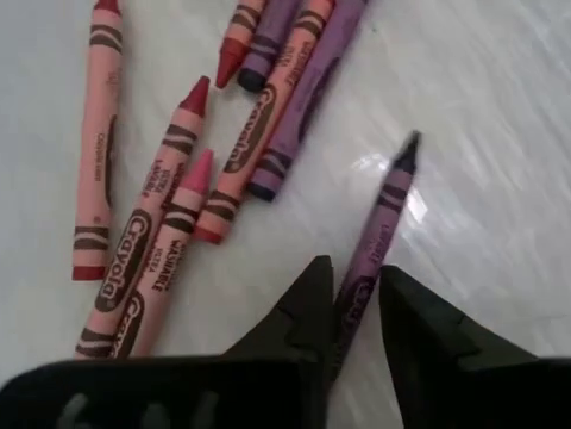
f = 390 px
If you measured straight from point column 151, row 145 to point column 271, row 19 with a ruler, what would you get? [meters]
The distance is about 0.052 m.
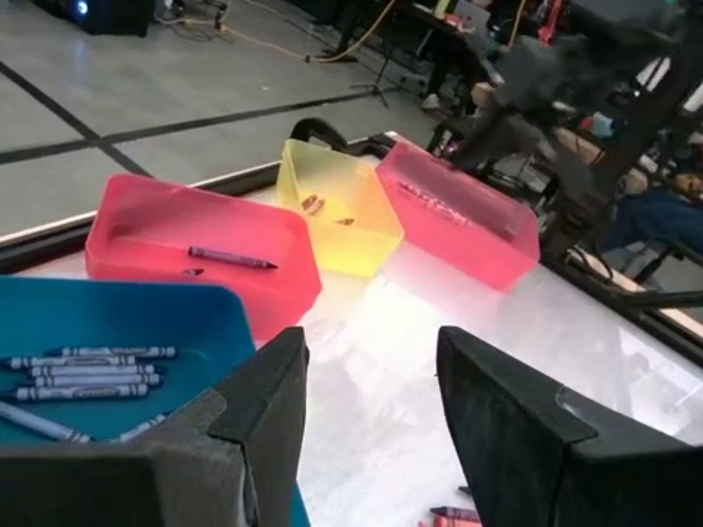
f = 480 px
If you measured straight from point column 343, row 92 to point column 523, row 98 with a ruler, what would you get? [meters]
The distance is about 3.237 m.
